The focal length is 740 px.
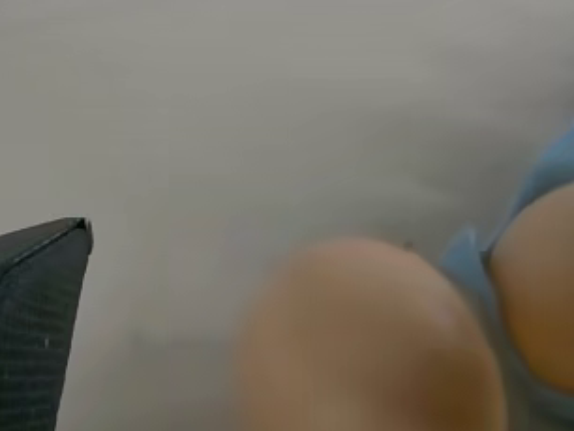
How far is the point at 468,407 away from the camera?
108mm

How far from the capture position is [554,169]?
165mm

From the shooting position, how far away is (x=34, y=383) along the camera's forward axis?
0.267ft

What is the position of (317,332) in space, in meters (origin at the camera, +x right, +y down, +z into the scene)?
(0.005, 0.018, 0.113)

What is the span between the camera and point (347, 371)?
0.108 metres

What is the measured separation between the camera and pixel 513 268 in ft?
0.428

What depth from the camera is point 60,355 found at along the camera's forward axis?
9.1cm

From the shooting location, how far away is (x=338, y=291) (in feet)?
0.384

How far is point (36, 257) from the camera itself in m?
0.084

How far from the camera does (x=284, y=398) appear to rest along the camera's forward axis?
0.109 m
